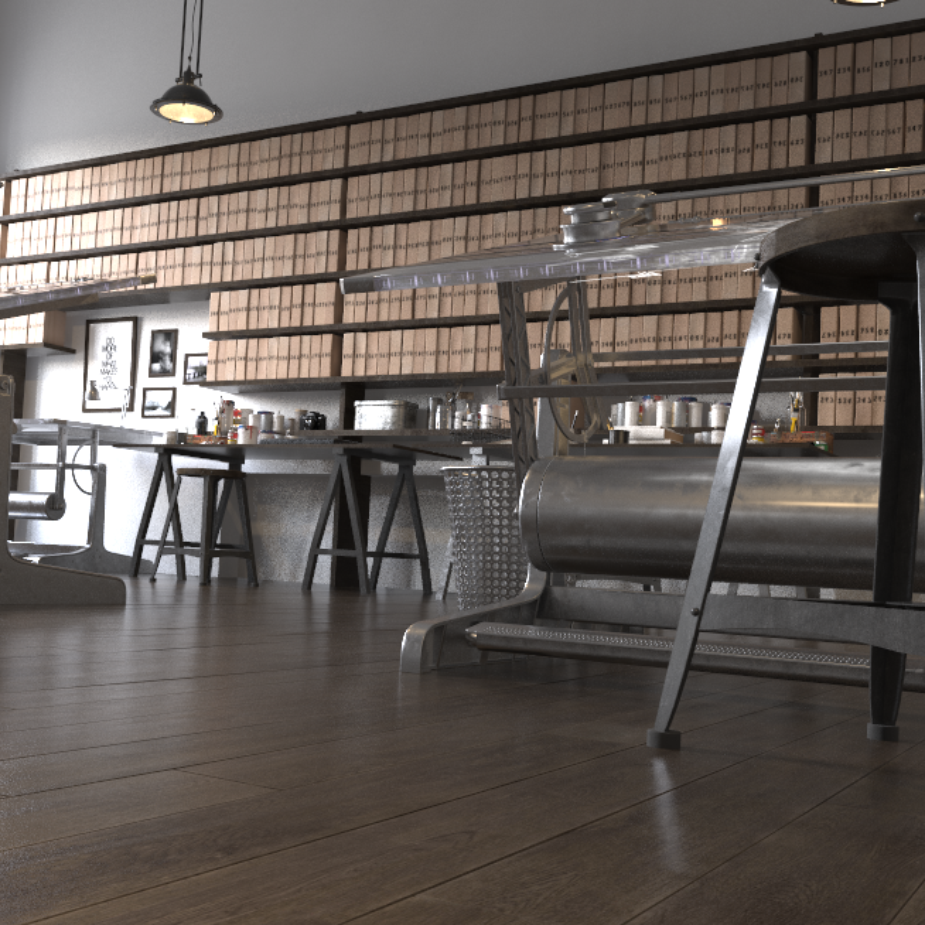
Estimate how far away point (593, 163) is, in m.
5.790
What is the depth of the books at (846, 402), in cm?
515.0
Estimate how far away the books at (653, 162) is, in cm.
567.5
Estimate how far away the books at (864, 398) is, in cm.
511.2
